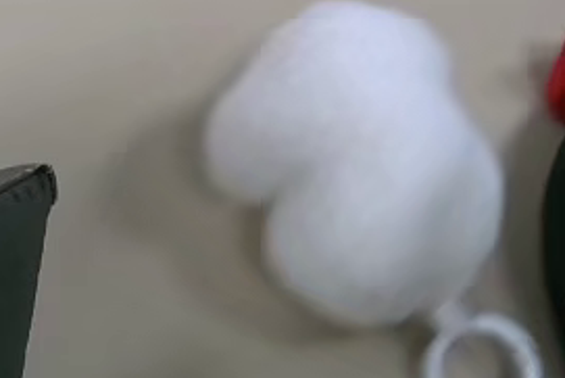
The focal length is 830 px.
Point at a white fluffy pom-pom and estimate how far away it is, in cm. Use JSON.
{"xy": [361, 159], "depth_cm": 15.6}
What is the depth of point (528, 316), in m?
0.17
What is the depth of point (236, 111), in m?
0.17
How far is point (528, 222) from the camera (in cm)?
18.7
